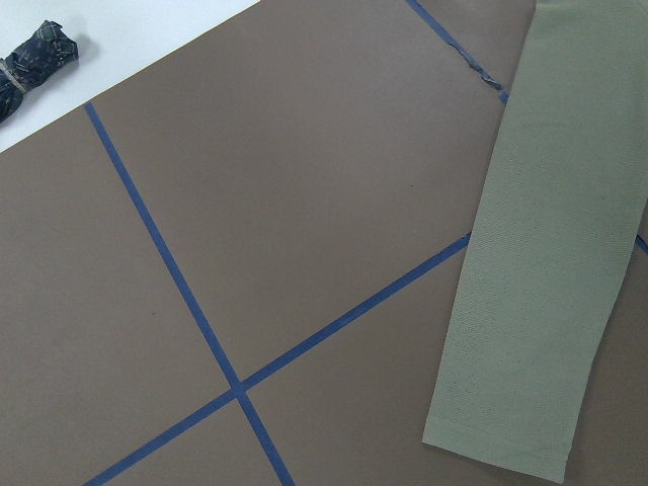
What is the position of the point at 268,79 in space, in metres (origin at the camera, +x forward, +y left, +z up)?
(0.556, 0.066, 0.196)

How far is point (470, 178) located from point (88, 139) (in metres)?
0.440

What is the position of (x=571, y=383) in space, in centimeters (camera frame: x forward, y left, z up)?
(41.5, -21.8, -12.2)

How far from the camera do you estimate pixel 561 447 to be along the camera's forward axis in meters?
0.400

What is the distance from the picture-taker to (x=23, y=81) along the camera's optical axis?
70.9 centimetres

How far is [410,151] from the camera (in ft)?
1.660

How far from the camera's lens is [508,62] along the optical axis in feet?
1.732

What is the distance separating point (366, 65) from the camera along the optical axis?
0.548 meters

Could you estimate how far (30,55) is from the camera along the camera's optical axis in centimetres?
70.6

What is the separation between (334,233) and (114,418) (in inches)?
10.98

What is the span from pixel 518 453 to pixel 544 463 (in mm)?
21

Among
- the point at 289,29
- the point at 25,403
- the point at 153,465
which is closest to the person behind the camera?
the point at 153,465

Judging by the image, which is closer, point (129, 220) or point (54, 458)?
point (54, 458)

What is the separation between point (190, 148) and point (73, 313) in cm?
21.7

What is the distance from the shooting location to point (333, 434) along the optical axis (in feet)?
1.395

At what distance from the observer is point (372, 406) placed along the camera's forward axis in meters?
0.429

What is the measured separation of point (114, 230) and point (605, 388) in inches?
19.99

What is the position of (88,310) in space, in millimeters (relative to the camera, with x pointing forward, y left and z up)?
(489, 245, -67)

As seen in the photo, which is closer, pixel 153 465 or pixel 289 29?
pixel 153 465

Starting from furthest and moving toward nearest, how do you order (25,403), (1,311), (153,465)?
(1,311), (25,403), (153,465)

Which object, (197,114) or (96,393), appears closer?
(96,393)

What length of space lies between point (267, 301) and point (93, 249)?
204 mm

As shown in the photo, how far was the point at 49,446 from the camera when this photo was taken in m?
0.449
